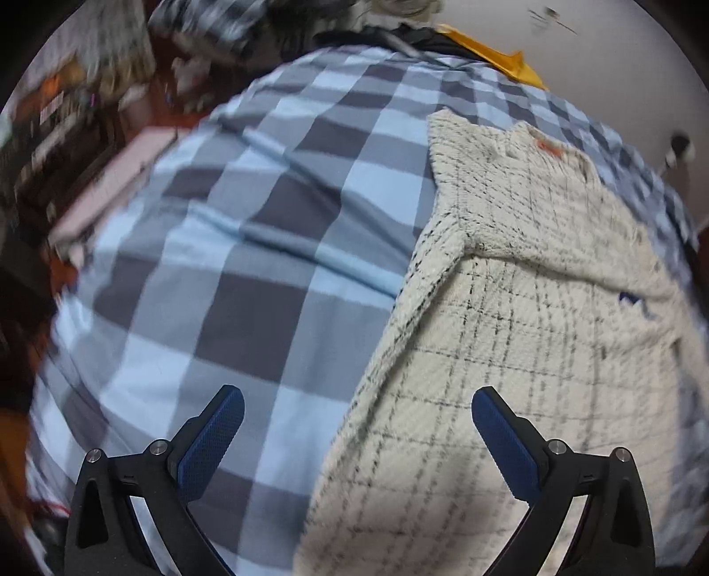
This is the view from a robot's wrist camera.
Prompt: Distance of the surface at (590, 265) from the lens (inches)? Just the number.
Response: 8.7

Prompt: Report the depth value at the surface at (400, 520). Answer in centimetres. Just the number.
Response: 14.3

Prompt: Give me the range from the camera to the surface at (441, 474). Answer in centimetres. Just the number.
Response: 15.7

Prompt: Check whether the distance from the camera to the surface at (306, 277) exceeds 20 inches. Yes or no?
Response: No

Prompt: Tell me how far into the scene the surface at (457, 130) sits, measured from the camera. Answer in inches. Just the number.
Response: 10.3

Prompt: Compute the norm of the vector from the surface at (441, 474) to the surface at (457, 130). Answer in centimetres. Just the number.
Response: 34.9

